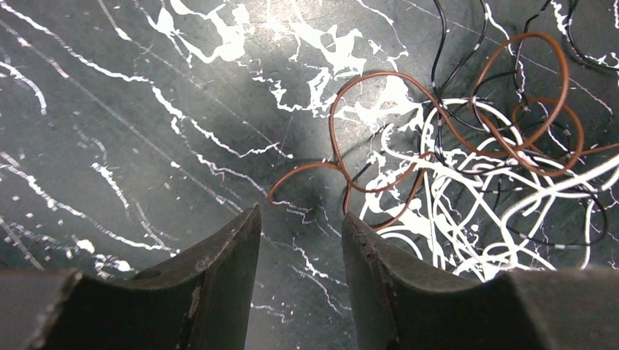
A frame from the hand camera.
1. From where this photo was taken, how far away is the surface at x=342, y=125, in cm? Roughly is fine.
Around 16 cm.
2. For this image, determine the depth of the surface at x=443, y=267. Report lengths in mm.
The surface at x=443, y=267 sits about 195 mm away.
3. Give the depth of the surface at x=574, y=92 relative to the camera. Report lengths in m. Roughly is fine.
Maybe 0.17 m.
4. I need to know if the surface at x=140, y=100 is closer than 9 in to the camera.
Yes
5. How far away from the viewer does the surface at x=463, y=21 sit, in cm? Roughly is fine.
15 cm from the camera.
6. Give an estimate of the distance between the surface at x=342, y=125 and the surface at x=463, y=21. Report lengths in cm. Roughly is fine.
Close to 8 cm.
